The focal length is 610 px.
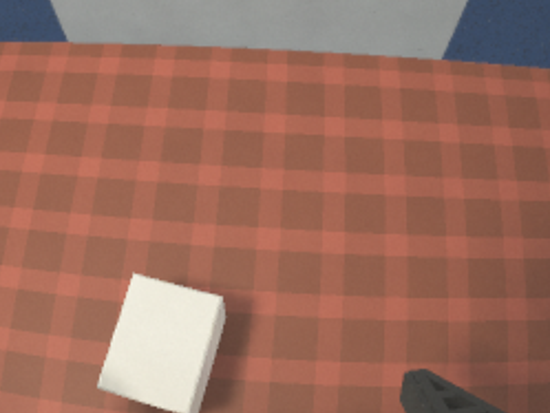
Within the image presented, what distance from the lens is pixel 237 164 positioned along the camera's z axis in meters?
0.287

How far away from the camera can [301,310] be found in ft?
0.868

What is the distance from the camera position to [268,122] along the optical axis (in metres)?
0.295

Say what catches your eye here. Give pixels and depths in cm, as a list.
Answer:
- block (164, 345): 21.2 cm

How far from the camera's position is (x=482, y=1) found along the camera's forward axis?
1456mm

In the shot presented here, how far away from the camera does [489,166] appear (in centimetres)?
29.2

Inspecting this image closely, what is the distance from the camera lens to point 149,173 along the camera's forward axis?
0.283 meters

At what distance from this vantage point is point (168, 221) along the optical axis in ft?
0.904
